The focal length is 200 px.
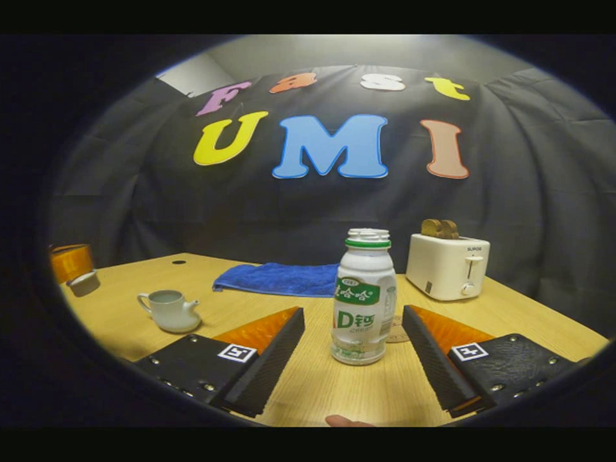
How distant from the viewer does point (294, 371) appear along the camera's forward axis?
0.166 metres

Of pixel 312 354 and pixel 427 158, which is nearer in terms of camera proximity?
pixel 312 354

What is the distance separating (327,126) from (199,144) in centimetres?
58.1

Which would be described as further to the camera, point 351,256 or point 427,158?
point 427,158

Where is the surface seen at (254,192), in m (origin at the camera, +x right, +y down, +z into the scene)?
(-0.183, -0.146, 0.624)

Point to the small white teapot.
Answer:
(168,311)

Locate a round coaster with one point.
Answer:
(400,334)

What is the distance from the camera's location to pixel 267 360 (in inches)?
2.82

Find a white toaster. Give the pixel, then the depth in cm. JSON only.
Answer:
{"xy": [447, 267], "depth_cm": 30.7}

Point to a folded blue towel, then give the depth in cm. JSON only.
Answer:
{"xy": [280, 278], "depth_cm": 43.5}

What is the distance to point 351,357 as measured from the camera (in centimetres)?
16.4

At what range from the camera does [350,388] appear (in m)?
0.131

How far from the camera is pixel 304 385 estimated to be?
0.460 ft

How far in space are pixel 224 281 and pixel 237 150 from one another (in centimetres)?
52.1

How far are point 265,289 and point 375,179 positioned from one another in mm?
455

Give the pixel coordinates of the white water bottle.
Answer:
(364, 301)

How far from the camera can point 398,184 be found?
20.68 inches

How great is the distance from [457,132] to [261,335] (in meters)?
0.820

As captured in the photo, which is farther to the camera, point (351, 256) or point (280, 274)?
point (280, 274)

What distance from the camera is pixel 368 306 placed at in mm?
151

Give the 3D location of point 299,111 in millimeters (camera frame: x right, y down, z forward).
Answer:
(-55, -497, 568)

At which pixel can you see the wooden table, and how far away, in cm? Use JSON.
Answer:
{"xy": [314, 385], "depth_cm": 14.1}

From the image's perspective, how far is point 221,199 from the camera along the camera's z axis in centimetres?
66.0
